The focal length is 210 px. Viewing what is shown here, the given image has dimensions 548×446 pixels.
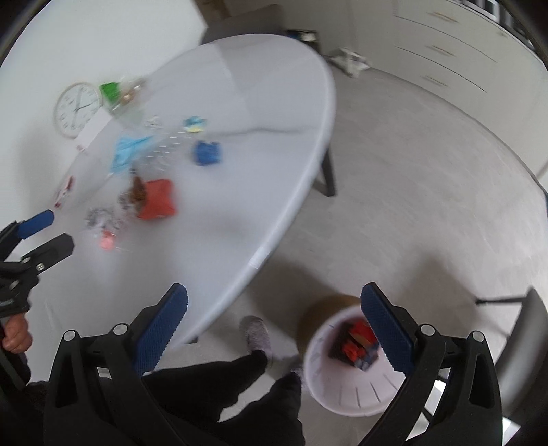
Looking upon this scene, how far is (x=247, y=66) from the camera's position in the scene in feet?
1.350

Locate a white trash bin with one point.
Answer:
(346,387)

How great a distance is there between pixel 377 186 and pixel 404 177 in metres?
0.179

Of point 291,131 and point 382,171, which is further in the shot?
point 382,171

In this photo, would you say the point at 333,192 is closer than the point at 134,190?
No

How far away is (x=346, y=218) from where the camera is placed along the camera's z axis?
97.7 centimetres

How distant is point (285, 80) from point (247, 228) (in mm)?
306

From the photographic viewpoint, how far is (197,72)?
491mm

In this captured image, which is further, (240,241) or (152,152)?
(152,152)

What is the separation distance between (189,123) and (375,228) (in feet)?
2.918

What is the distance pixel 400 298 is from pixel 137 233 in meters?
0.962

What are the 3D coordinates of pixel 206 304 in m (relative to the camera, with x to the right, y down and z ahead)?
(-0.075, 0.088, 0.217)

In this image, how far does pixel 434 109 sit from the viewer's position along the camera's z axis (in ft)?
3.477

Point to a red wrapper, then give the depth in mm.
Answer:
(158, 199), 266 mm

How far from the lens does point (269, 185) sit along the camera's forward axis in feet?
0.829

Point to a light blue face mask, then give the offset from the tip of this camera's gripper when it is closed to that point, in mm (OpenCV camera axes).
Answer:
(128, 150), offset (-301, -192, 215)

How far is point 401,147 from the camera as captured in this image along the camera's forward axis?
3.386 feet

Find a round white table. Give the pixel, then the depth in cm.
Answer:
(260, 144), 28.4 cm

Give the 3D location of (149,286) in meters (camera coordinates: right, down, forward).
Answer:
(-0.169, 0.083, 0.247)

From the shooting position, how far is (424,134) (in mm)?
1017

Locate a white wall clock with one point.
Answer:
[77,109]

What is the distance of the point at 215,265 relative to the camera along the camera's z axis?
0.232 meters
